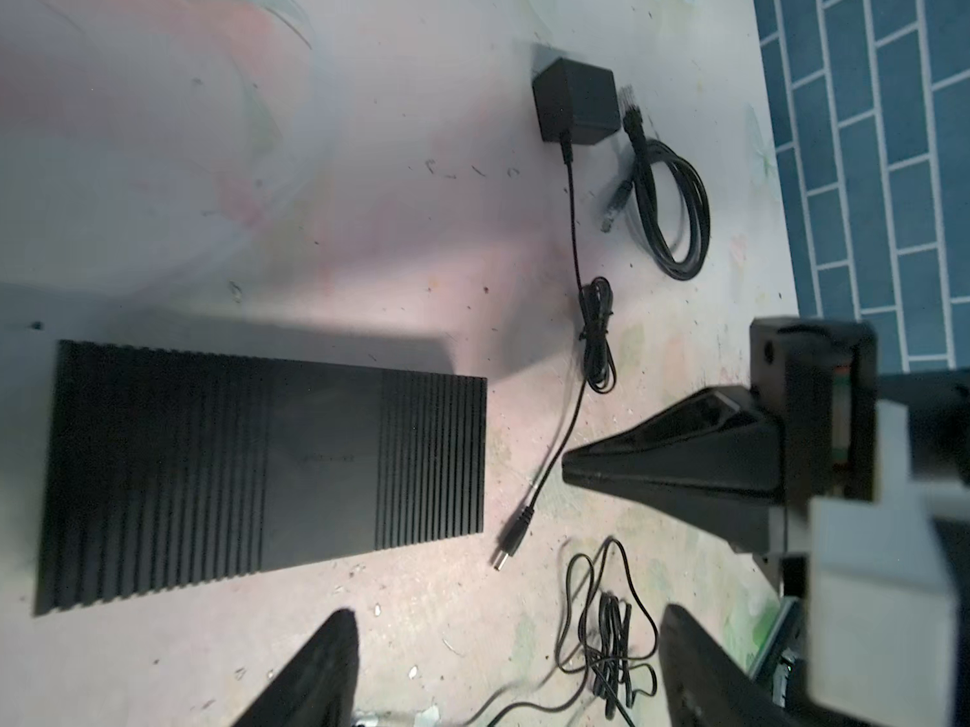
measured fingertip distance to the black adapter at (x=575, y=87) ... 0.262 metres
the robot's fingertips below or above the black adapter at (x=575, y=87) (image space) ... below
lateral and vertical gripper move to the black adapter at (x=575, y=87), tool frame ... 0.044 metres to the right; 0.114 metres up
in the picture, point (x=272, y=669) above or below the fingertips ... below
